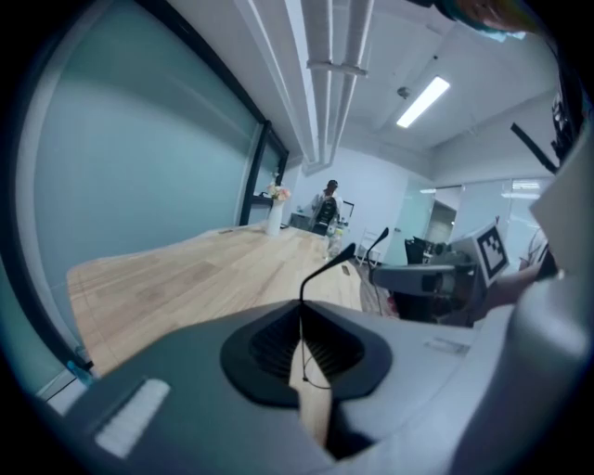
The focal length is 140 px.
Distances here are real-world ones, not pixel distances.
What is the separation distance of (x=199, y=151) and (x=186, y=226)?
1.724 feet

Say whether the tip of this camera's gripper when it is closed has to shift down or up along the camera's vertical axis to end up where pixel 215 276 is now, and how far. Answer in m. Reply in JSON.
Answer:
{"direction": "down", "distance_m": 0.073}

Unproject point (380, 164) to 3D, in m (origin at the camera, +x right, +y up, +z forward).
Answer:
(1.985, 1.685, 2.938)

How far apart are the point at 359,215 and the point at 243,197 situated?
2.722m

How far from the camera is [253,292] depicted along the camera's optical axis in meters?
0.351

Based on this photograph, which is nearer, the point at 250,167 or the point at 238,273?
the point at 238,273

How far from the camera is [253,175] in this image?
139.0 centimetres

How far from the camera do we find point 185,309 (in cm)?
22.3

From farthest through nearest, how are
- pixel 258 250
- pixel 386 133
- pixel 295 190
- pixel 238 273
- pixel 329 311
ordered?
pixel 386 133 → pixel 295 190 → pixel 258 250 → pixel 238 273 → pixel 329 311

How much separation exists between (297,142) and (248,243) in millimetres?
1690

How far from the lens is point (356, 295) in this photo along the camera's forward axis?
456mm

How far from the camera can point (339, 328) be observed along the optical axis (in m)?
0.066

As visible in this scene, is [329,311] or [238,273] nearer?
[329,311]

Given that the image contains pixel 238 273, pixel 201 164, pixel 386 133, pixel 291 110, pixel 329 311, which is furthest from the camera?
pixel 386 133

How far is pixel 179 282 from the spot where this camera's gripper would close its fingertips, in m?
0.367

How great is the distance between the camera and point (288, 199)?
2.358m

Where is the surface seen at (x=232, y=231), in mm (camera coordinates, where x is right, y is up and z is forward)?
(-397, 12, 794)

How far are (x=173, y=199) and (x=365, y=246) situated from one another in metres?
3.468

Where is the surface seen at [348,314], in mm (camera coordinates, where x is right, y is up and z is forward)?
(30, -49, 75)

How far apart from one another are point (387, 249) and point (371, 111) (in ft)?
10.702

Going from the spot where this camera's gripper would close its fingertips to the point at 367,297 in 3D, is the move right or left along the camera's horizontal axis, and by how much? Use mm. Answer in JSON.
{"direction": "right", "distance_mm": 984}

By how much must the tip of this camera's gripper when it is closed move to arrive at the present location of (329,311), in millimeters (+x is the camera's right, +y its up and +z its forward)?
(12, 3, -27)

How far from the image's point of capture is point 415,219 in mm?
2986

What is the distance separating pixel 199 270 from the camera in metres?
0.360

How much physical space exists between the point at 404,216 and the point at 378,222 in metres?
0.732

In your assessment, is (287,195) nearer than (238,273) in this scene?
No

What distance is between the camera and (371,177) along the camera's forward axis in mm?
3024
